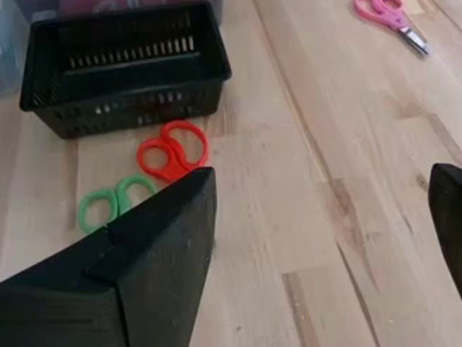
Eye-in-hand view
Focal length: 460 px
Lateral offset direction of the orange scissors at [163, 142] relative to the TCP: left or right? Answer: left
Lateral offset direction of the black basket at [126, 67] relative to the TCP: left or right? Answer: left
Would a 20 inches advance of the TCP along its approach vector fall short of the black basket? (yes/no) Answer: no
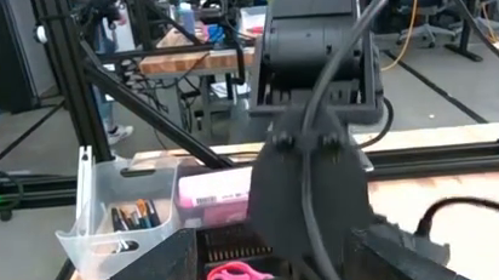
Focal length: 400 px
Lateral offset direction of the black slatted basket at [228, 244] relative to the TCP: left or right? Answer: left
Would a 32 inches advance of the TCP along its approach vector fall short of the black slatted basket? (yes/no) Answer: no
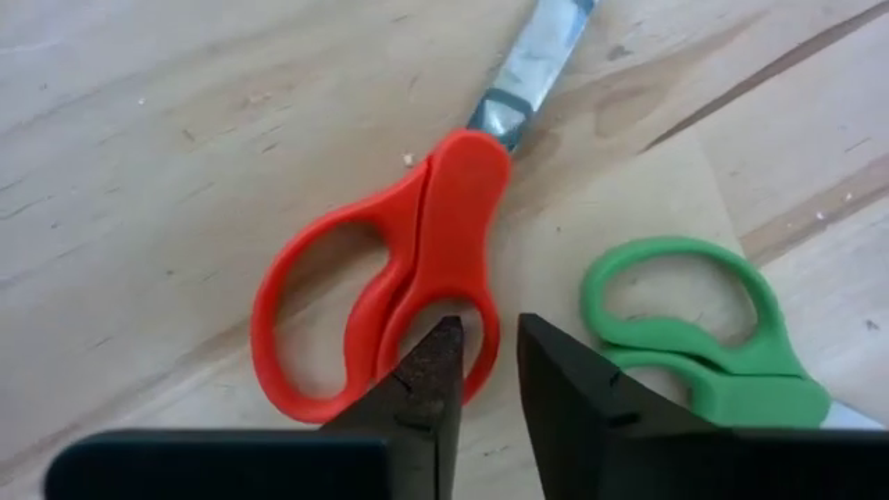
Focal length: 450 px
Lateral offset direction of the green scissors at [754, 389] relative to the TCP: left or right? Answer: right
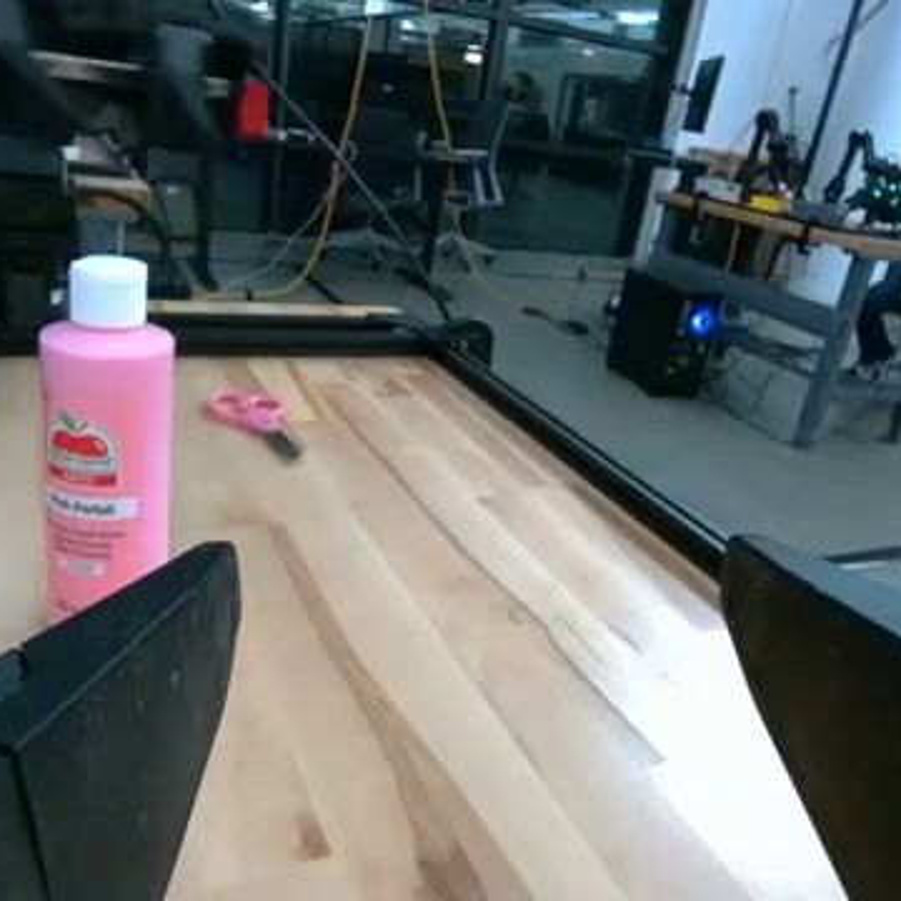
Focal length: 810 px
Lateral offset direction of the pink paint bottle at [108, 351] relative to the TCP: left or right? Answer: left
